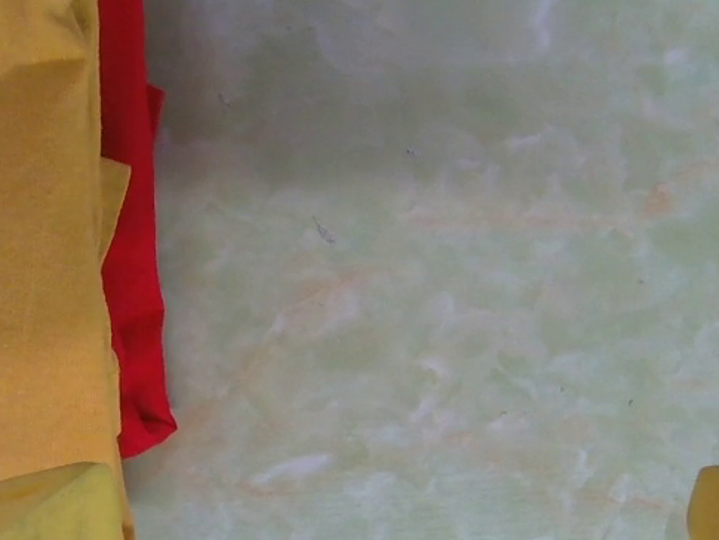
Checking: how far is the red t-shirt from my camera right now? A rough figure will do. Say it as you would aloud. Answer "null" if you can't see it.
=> One hundred eighty-one millimetres
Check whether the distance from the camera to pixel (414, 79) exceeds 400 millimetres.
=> No
